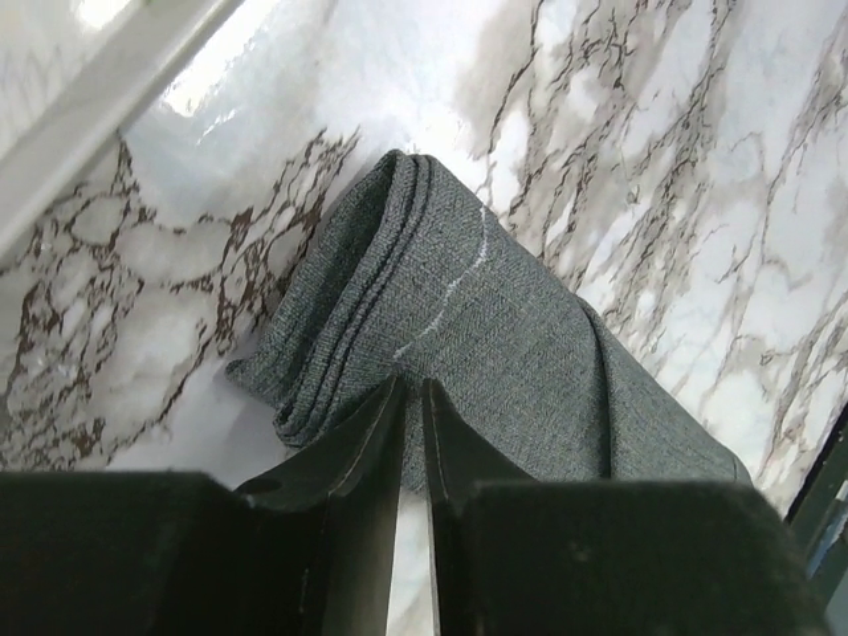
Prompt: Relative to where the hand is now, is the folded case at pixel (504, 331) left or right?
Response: right

